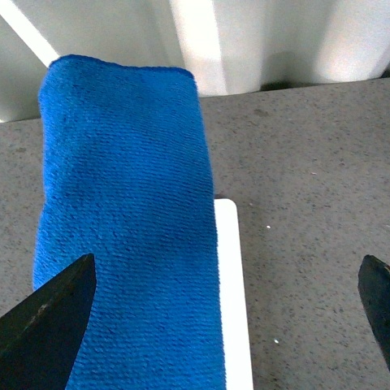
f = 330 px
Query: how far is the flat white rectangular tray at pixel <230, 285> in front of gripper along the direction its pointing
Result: 0.137 m
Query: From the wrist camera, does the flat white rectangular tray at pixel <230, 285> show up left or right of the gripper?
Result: right
